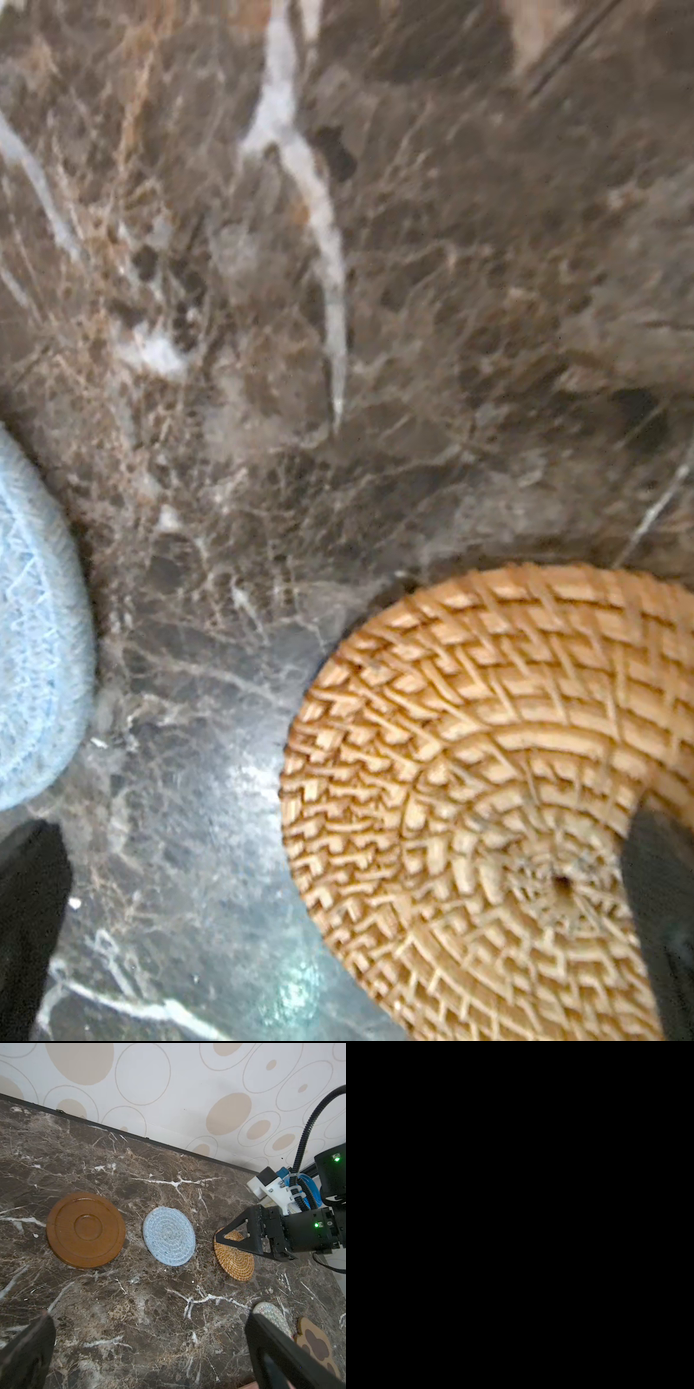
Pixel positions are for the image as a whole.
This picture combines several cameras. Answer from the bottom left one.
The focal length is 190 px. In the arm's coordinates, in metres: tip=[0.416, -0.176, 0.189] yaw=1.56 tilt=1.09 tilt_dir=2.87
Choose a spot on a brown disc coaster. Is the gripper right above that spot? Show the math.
Brown disc coaster: pixel (86, 1229)
Going straight down, the gripper lands at: (83, 1337)
Offset right in the picture ≈ -0.020 m
Offset up in the picture ≈ 0.125 m
Picture right, in the arm's axes = (cos(yaw), sin(yaw)) = (cos(1.56), sin(1.56)) = (0.011, 1.000)
Picture up, in the arm's axes = (-sin(yaw), cos(yaw)) = (-1.000, 0.011)
Move = offset right * picture right + offset up * picture up = -0.020 * (0.011, 1.000) + 0.125 * (-1.000, 0.011) = (-0.125, -0.019) m
Goal = tip + move = (0.416, -0.176) + (-0.125, -0.019) = (0.291, -0.195) m
Length of the move = sqrt((-0.125)^2 + (-0.019)^2) = 0.126 m
Lined up (within 0.02 m)? 0.126 >= 0.02, so no
